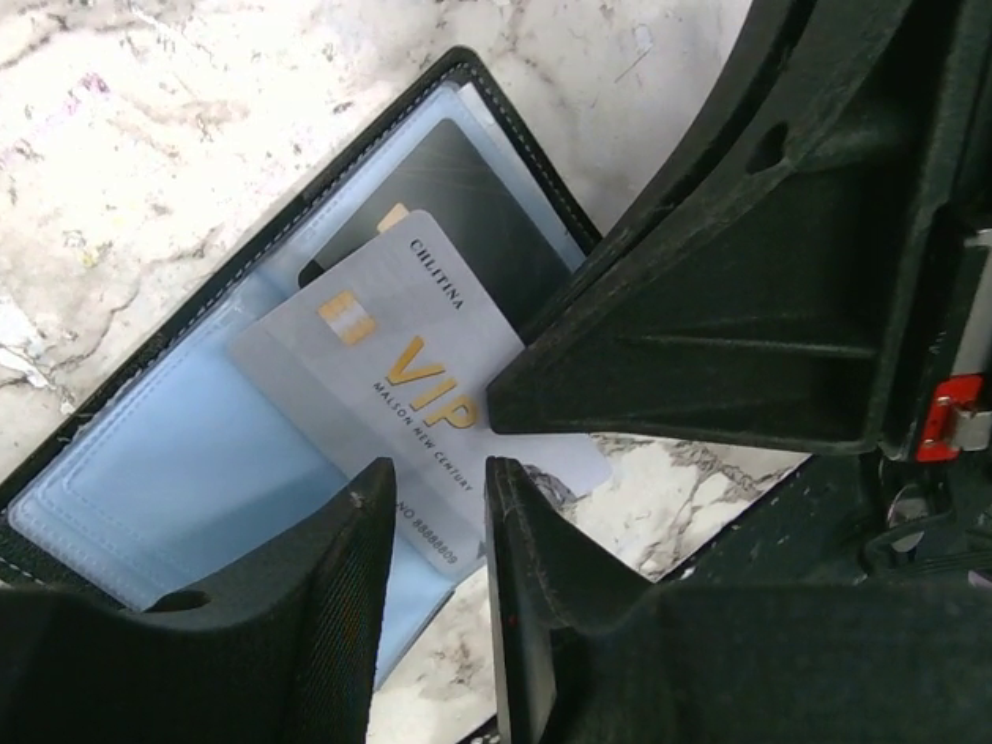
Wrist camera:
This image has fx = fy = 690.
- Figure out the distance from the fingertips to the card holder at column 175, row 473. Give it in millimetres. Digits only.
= 58
